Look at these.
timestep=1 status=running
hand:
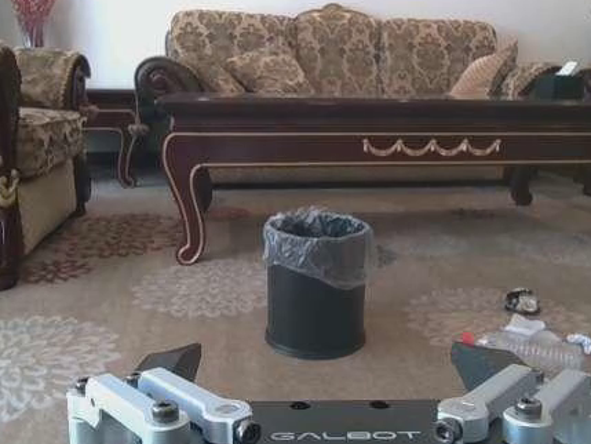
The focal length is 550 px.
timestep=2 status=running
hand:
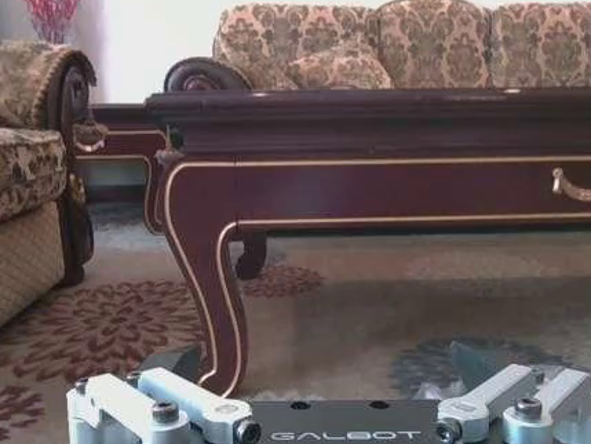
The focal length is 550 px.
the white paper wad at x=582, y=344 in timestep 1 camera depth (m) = 1.19
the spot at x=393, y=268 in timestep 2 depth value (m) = 1.66
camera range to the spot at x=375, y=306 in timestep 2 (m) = 1.34
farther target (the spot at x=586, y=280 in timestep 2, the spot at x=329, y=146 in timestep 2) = spot at x=586, y=280 in timestep 2
